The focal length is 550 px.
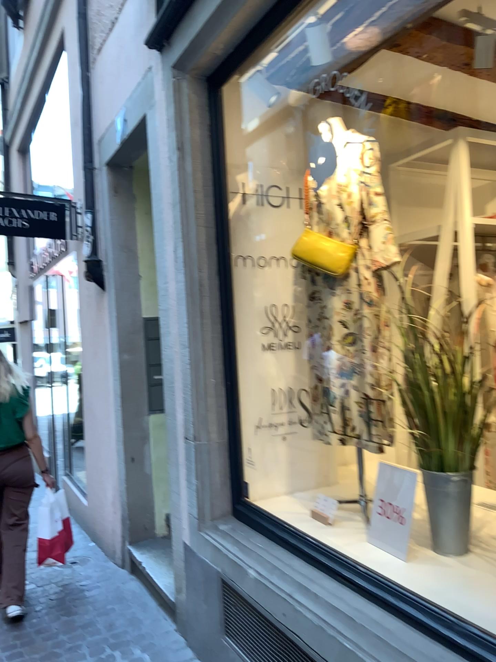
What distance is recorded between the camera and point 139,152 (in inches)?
136

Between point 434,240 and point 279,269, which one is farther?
point 434,240

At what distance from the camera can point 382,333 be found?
7.27 feet

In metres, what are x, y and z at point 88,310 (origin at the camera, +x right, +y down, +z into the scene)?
(-1.27, -0.15, 4.34)

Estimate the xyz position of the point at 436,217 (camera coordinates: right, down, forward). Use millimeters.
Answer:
(1212, -722, 3561)

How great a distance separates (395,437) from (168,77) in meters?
1.93

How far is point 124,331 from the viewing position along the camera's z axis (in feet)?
12.3

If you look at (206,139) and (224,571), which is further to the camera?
(206,139)

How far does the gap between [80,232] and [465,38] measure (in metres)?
3.12

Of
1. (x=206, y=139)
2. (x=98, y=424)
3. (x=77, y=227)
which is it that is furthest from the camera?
(x=77, y=227)

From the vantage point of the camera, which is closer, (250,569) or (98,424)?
(250,569)

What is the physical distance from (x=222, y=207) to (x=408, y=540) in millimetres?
1614

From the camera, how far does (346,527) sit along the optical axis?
2.20 meters

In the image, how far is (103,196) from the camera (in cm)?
372

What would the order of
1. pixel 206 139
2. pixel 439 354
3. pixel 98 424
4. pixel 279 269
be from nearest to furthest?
pixel 439 354
pixel 206 139
pixel 279 269
pixel 98 424

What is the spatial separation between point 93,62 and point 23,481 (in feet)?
9.43

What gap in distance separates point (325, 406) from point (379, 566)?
79 cm

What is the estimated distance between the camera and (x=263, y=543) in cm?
216

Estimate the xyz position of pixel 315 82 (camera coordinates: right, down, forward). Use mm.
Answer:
(283, -1051, 2355)

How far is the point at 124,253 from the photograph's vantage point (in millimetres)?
3689

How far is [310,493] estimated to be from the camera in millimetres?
2686

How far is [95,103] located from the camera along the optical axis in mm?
3891

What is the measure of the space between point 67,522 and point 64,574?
381 mm
